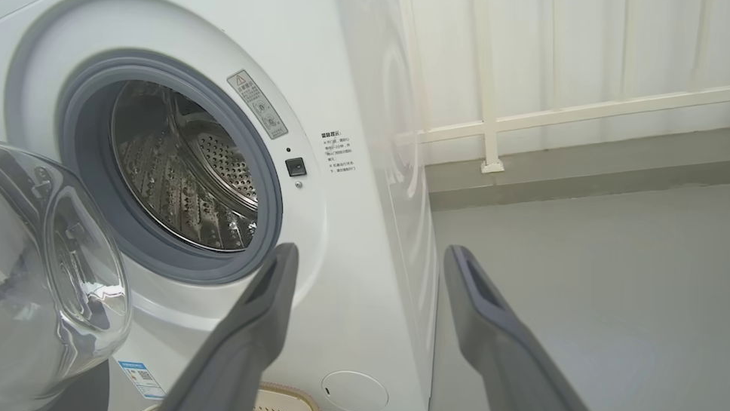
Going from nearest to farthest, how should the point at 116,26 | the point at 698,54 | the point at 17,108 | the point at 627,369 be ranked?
the point at 116,26 → the point at 17,108 → the point at 627,369 → the point at 698,54

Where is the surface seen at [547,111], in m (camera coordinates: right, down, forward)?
(0.532, -0.273, 1.082)

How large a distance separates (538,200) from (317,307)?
854 millimetres

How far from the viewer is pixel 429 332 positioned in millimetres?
658

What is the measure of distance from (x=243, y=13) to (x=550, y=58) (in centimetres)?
98.0

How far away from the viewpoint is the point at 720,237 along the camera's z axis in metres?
0.812

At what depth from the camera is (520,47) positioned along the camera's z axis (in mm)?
1048

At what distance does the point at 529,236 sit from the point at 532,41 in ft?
1.800

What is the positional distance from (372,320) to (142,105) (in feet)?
1.718

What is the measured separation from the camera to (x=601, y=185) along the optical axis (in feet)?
3.509

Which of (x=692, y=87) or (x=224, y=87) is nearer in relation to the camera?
(x=224, y=87)

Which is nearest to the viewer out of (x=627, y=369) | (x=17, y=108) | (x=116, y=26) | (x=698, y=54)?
(x=116, y=26)

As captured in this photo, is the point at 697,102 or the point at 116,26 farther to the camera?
the point at 697,102

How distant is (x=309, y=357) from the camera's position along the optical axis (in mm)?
559

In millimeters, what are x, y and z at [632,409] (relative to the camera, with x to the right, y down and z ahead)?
(391, 298, 542)

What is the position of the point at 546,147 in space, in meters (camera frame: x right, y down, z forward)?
(0.606, -0.193, 1.243)

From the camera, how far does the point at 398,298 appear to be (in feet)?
1.539

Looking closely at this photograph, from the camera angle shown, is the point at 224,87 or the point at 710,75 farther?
the point at 710,75

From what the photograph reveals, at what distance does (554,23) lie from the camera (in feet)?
3.230

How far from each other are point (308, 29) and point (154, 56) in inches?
7.48

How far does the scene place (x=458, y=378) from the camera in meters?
0.650

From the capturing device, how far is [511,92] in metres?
1.109

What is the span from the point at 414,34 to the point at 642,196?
778mm
